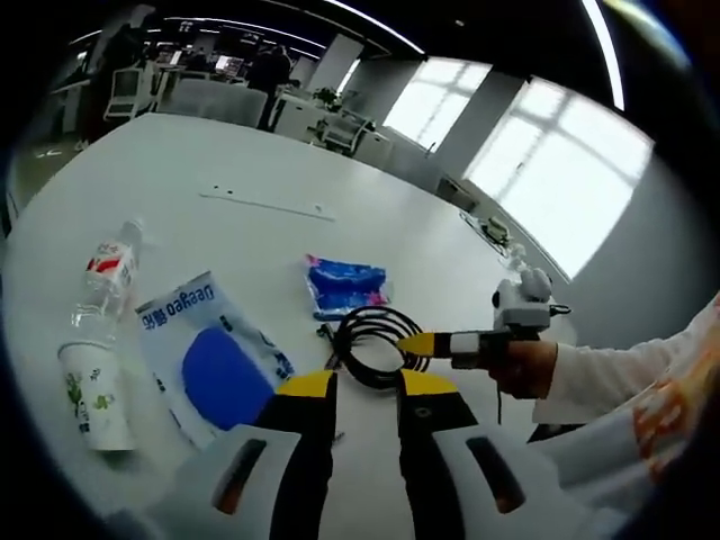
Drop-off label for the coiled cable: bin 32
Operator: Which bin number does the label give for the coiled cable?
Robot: Bin 32.
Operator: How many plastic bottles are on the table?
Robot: There is one plastic bottle on the table.
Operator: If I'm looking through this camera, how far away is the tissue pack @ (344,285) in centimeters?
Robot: 33.2 centimeters
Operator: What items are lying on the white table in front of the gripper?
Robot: There is a clear bottle with a red and white label, a patterned paper cup, a blue and white packet, a smaller shiny blue packet, and a coil of black cable.
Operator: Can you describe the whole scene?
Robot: A gripper with yellow-tipped jaws reaches over a white table holding a few everyday items and a coiled black cable. On the right, an arm in a light sleeve holds another gripper device. Behind the table is an office with desks, chairs, people and bright windows.
